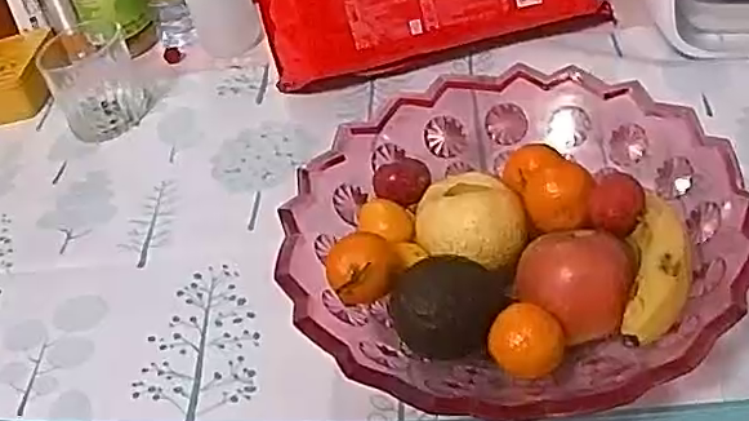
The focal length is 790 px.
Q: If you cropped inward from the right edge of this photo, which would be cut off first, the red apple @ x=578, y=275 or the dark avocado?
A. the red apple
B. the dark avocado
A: A
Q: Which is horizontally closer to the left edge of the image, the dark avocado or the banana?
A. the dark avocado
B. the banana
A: A
